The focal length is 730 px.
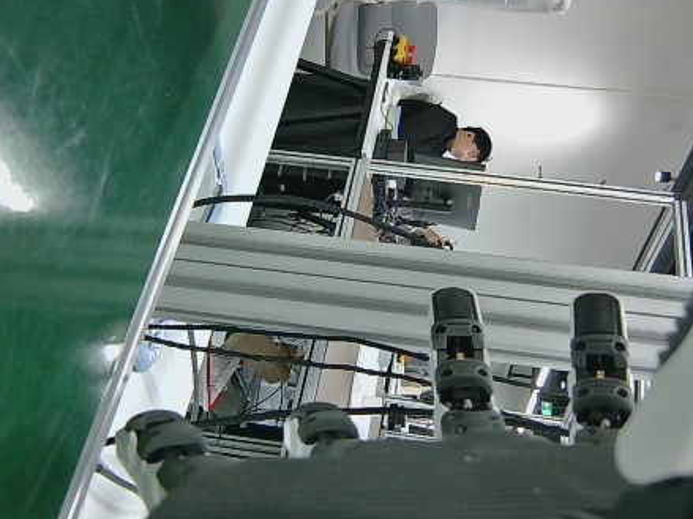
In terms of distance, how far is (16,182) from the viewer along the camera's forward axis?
0.206m

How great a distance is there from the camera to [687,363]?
0.078 m

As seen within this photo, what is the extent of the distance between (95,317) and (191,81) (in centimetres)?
11.6

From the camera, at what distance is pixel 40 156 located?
0.216 m

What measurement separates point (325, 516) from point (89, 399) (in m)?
0.200

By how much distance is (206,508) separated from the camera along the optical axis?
8.9 centimetres

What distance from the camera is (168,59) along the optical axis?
293 millimetres

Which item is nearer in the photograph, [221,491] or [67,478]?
[221,491]

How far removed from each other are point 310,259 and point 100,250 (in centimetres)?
21.4

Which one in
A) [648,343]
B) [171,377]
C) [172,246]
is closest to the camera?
[172,246]

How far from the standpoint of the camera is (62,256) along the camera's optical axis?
0.234m

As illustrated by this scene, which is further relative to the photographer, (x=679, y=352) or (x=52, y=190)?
(x=52, y=190)

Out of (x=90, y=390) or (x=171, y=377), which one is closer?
(x=90, y=390)

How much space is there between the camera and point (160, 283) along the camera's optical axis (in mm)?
315

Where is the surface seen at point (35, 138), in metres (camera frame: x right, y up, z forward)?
(-0.088, 0.034, 0.212)

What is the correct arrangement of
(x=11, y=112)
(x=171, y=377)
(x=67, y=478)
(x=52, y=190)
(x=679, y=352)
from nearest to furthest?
(x=679, y=352) < (x=11, y=112) < (x=52, y=190) < (x=67, y=478) < (x=171, y=377)

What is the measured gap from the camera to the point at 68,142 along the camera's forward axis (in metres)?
0.230

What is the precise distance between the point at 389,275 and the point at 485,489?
36.5 cm

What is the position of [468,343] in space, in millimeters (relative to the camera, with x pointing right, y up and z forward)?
(39, -27, 234)

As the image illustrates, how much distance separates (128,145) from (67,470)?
0.114 m

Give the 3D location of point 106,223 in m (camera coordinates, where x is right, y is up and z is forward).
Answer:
(-0.083, 0.013, 0.261)

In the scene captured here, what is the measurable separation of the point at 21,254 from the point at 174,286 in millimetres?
253

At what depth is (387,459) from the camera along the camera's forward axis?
0.098 metres
